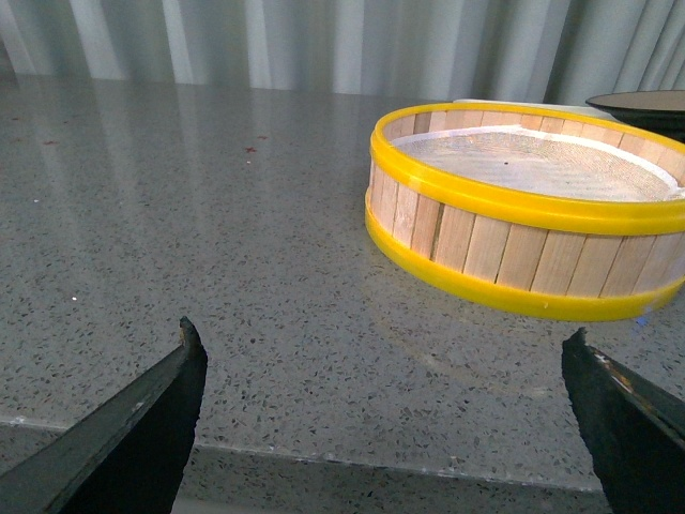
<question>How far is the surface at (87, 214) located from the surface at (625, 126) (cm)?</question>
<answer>42.1cm.</answer>
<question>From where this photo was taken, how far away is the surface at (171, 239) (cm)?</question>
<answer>28.6cm.</answer>
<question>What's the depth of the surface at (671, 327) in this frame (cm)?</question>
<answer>22.8cm.</answer>
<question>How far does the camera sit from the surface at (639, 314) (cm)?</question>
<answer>23.3cm.</answer>
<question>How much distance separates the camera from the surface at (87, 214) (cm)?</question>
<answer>31.2cm.</answer>
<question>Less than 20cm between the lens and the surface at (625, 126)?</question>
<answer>No.</answer>
